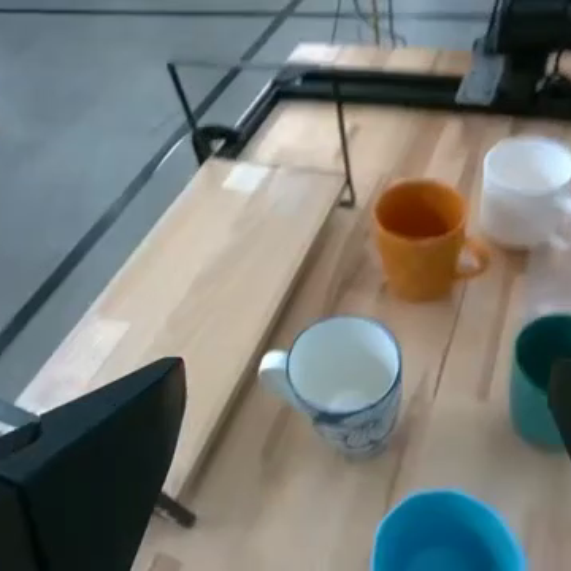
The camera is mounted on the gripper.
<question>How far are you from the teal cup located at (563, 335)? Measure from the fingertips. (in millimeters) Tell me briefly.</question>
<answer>roughly 329 mm</answer>
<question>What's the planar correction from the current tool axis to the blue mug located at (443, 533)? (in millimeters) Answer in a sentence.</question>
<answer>In the end effector's frame, pointing the fingers straight at the blue mug located at (443, 533) calls for a shift of 73 mm to the right and 226 mm down.</answer>
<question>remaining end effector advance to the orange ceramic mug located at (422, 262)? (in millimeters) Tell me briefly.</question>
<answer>Roughly 357 mm.</answer>
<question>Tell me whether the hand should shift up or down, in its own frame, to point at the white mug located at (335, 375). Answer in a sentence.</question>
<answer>For pointing at the white mug located at (335, 375), the required vertical shift in gripper coordinates is down.</answer>
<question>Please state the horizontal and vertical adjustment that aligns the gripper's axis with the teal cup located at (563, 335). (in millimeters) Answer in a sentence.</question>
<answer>To line the gripper up with the teal cup located at (563, 335) in its own frame, it should move 172 mm to the right and 110 mm down.</answer>
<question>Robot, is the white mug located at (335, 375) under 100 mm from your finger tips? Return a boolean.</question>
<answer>false</answer>
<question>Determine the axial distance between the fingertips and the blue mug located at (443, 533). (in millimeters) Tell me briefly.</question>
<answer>Still 181 mm.</answer>
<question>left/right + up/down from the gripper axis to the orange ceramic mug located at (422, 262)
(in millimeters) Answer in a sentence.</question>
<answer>It's 80 mm to the right and 82 mm down.</answer>
